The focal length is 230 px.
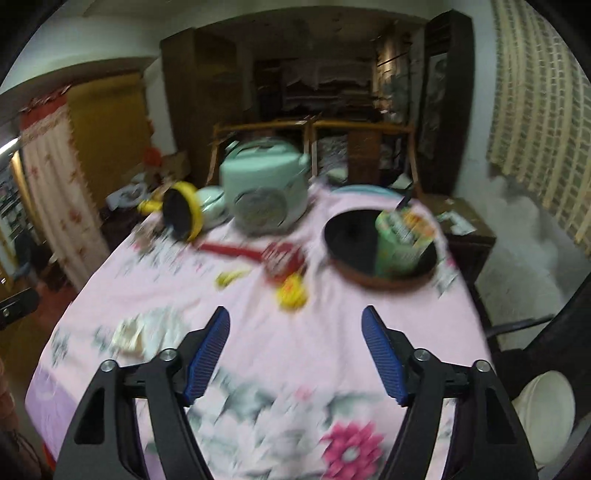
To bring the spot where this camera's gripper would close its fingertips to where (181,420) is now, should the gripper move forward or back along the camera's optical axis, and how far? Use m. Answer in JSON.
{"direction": "back", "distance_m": 0.083}

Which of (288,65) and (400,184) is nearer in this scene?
(400,184)

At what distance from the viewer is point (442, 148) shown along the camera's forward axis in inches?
50.24

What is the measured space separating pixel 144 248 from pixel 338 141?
287.2 centimetres

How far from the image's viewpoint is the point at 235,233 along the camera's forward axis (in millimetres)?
571

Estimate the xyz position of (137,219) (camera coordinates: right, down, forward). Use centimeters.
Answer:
(-130.1, -26.3, 151.6)

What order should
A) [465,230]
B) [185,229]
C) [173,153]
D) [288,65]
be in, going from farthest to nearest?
[288,65], [173,153], [465,230], [185,229]

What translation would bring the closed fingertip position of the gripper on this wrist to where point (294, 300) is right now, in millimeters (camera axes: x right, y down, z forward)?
(-4, 44, 240)

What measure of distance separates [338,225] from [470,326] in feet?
1.198

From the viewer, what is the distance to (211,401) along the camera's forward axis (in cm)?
25.1

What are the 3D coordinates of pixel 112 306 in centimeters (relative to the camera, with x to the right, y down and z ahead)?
(-41.0, 12.2, 37.4)

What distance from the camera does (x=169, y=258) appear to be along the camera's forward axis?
19.78 inches

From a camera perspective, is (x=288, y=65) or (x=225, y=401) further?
(x=288, y=65)

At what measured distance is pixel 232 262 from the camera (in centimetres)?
47.0

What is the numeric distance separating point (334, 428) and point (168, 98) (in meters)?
2.759

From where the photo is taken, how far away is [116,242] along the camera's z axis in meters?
1.522

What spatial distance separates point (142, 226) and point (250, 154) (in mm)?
349

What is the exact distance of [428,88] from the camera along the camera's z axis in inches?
48.58

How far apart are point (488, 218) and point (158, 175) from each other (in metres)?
2.774

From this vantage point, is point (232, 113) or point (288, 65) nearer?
point (232, 113)

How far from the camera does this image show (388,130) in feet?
3.226

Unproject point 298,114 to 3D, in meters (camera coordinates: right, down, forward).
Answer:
(0.035, -2.345, 3.394)

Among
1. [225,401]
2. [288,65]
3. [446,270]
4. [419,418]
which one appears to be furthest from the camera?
[288,65]

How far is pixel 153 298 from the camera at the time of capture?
40.3 cm

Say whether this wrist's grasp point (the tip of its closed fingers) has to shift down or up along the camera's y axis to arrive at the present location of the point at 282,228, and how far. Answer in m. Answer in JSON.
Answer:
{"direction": "up", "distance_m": 0.092}

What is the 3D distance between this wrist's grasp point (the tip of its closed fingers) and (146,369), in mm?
88

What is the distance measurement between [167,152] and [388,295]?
2.656m
